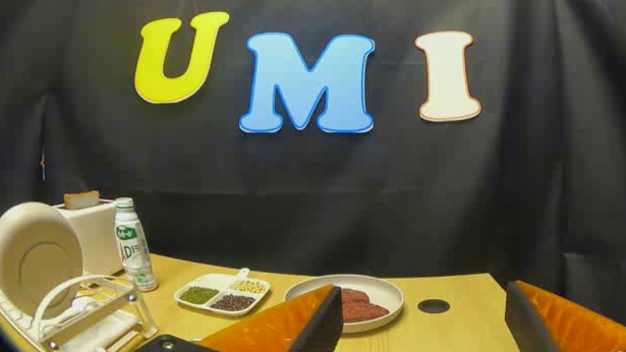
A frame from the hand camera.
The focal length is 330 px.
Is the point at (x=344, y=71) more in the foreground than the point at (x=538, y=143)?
No
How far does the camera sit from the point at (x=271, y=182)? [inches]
33.3 in
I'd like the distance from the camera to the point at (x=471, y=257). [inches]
29.1 in
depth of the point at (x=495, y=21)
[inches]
29.5 in
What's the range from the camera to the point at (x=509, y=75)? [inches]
28.7 in
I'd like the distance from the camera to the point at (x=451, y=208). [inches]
29.9 in
